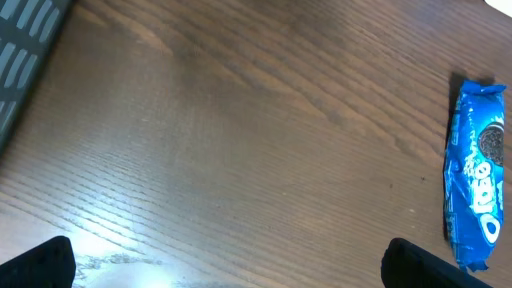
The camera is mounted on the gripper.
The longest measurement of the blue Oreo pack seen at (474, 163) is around 7.9 inches.
